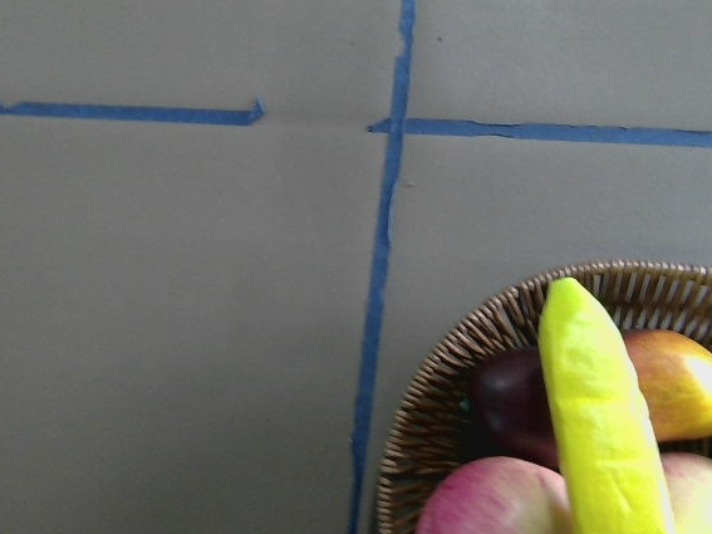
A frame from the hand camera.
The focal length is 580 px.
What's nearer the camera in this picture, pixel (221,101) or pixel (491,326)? pixel (491,326)
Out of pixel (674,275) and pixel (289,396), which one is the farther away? pixel (289,396)
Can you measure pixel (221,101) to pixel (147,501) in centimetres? 25.0
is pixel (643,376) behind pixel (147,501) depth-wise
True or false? false
